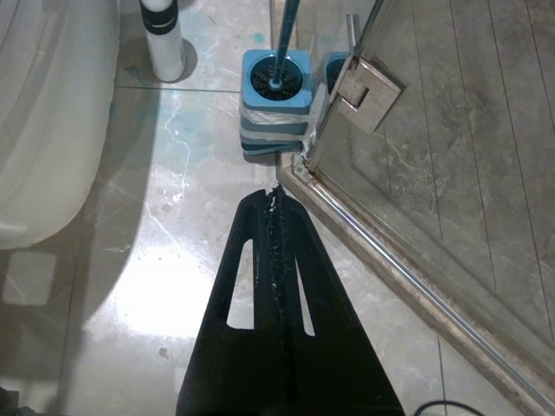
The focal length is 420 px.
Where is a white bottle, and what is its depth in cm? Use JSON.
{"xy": [167, 71], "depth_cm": 75.5}
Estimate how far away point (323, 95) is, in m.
0.547
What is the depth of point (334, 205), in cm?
65.7
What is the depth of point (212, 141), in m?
0.743
